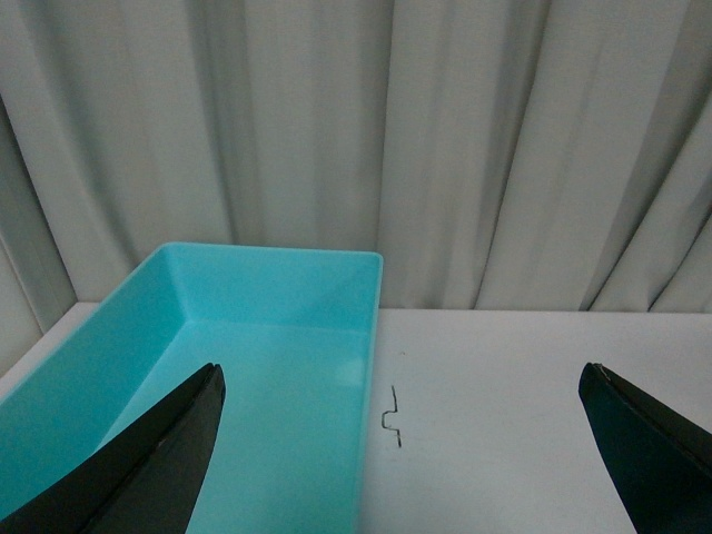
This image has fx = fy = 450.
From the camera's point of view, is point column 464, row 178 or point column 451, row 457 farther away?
point column 464, row 178
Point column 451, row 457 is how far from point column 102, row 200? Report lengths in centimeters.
43.8cm
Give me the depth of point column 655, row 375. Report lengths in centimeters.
46.4cm
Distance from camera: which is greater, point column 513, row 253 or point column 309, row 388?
point column 513, row 253
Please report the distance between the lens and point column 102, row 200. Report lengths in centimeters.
47.9cm
